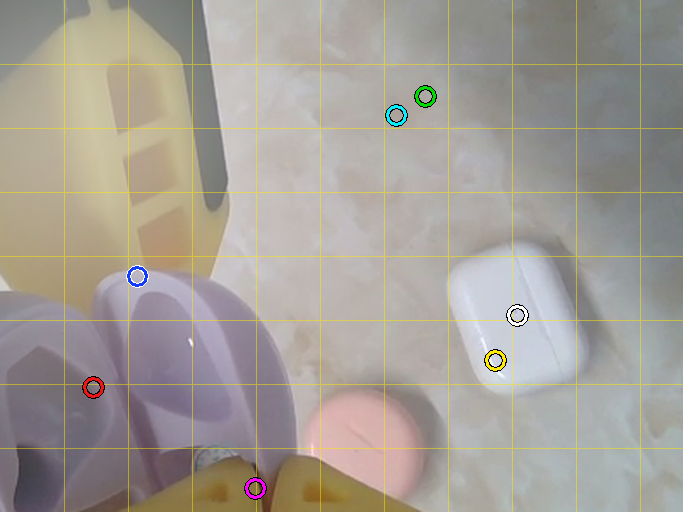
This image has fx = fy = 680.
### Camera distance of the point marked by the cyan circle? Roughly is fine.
Roughly 33 cm.

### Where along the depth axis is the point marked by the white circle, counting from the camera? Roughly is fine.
Roughly 27 cm.

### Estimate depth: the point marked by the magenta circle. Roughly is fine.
Roughly 8 cm.

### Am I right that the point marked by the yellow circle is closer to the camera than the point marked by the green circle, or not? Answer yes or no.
Yes.

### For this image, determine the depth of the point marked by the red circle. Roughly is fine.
Roughly 8 cm.

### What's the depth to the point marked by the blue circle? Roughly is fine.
Roughly 8 cm.

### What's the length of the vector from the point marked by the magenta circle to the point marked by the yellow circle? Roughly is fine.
Roughly 20 cm.

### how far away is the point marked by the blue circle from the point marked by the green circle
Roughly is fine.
Roughly 27 cm.

